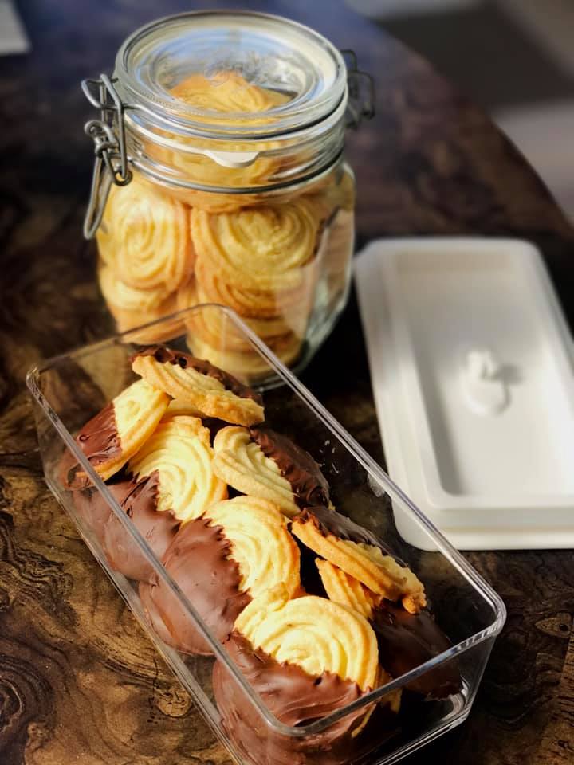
What is the depth value of the metal clasp on jar near <105, 147>? Roughly is fine.
686 millimetres.

Who is nearer to the camera, the glass jar lid near <231, 74> or the swirled butter cookie near <224, 568>?
The swirled butter cookie.

Estimate the physical length of the swirled butter cookie near <224, 568> from the picture. Roughly is fine.
62 millimetres.

